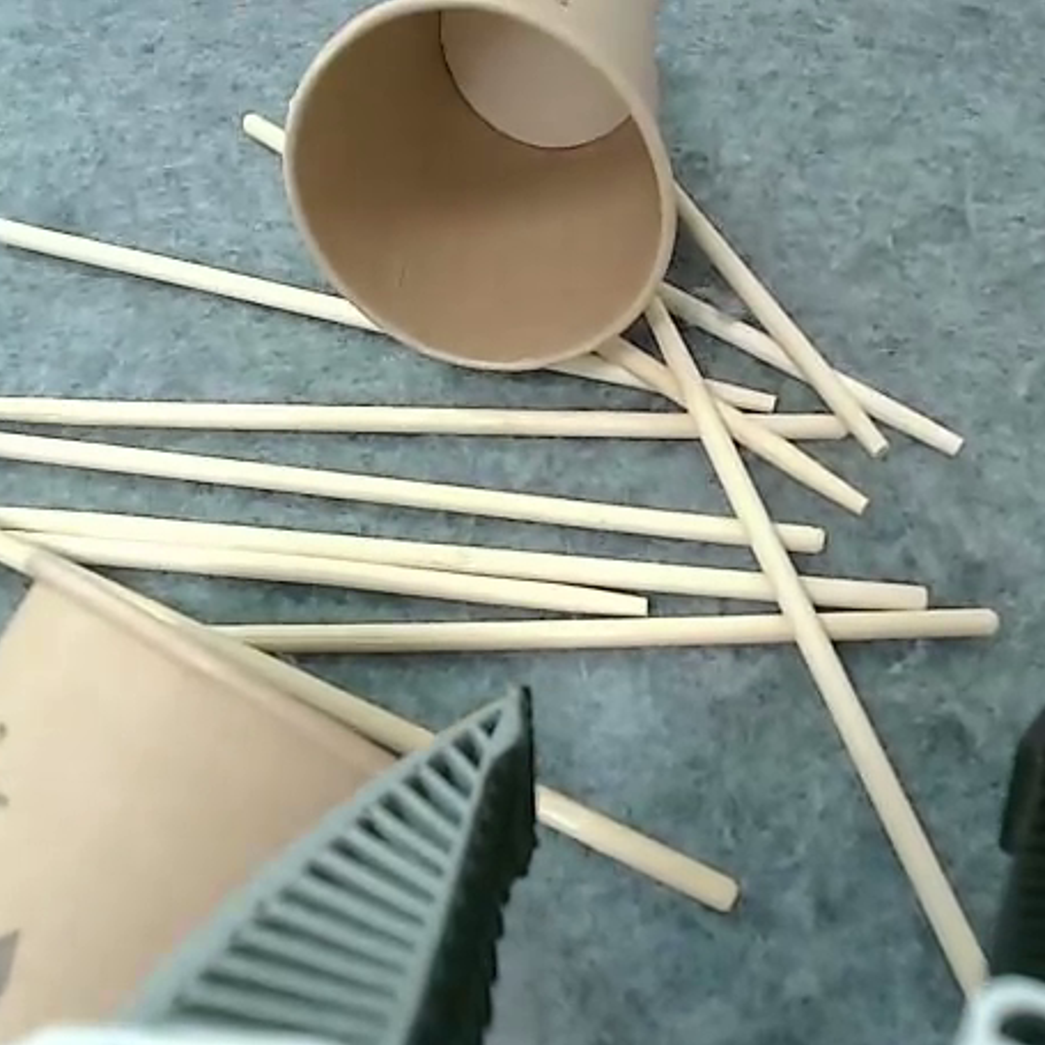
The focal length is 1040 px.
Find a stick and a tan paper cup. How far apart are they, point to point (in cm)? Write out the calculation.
Stick: pixel (896, 814), depth ≈ 18.5 cm
Tan paper cup: pixel (483, 189), depth ≈ 24.9 cm
Difference across the image ≈ 15.7 cm
Depth difference = 24.9 − 18.5 = 6.4 cm
Total distance = √(difference across the image² + depth difference²) = √(15.7² + 6.4²) = 17.0 cm
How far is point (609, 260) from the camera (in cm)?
22.6
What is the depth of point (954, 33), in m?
0.294
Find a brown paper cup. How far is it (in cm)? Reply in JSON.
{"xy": [111, 779], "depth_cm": 12.4}
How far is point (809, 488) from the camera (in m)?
0.220
